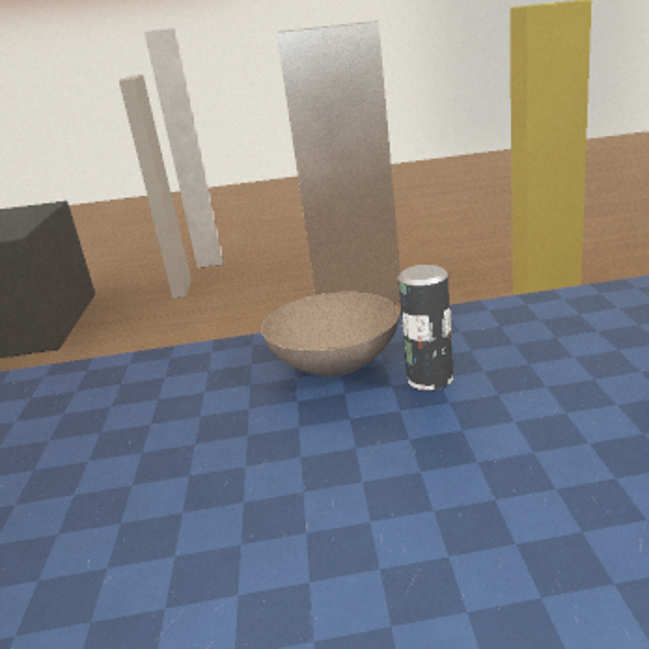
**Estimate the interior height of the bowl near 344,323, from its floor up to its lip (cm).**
5.7 cm

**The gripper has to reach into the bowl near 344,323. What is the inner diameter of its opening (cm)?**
16.4 cm

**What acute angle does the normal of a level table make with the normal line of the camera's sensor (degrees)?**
66 degrees

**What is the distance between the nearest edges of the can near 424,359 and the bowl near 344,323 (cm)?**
2.1 cm

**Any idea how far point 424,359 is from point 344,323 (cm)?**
18.3 cm

